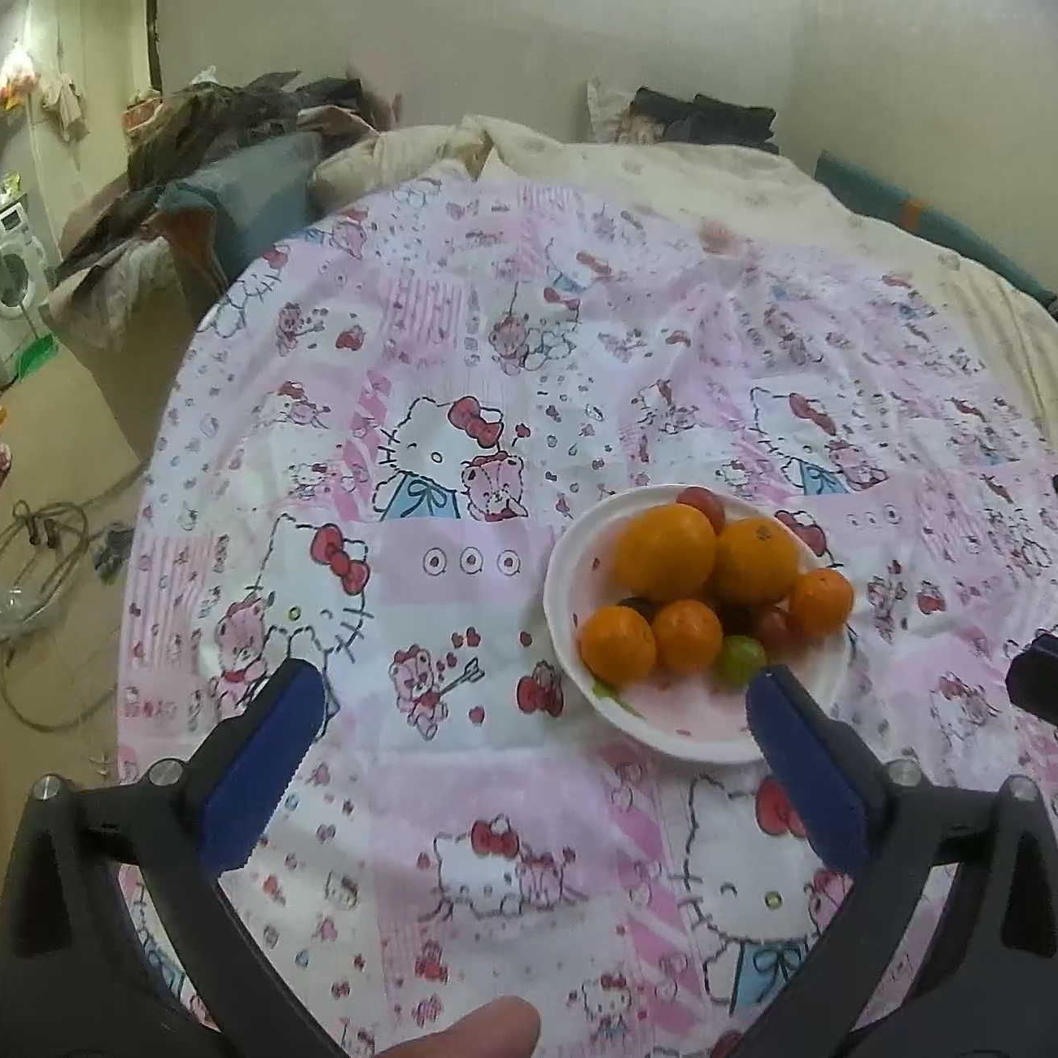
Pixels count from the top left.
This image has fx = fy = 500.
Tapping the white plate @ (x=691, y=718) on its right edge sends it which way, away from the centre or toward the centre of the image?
toward the centre
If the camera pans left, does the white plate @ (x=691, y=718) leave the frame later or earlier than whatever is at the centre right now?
earlier
